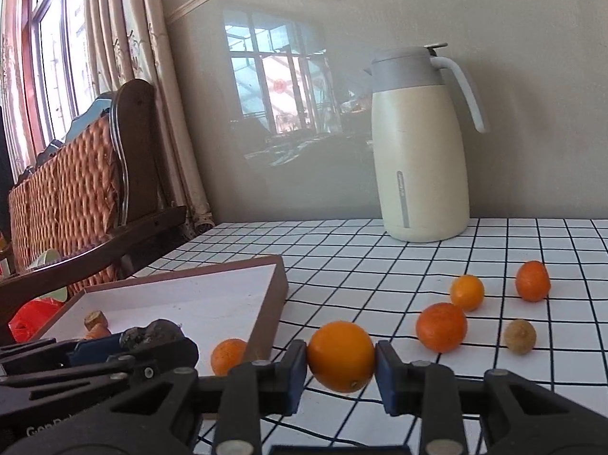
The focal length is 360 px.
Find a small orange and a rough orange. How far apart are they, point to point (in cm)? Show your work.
Small orange: at (441, 324), depth ≈ 26.3 cm
Rough orange: at (229, 352), depth ≈ 27.0 cm
Difference across the image ≈ 16.8 cm
Depth difference = 27.0 - 26.3 = 0.7 cm
Total distance = √(difference across the image² + depth difference²) = √(16.8² + 0.7²) = 16.8 cm
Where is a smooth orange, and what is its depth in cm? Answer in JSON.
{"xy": [534, 283], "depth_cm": 29.5}
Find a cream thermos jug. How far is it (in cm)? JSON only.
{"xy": [420, 159], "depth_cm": 43.7}
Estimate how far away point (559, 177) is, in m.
0.47
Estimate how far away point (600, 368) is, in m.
0.21
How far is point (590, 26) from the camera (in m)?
0.34
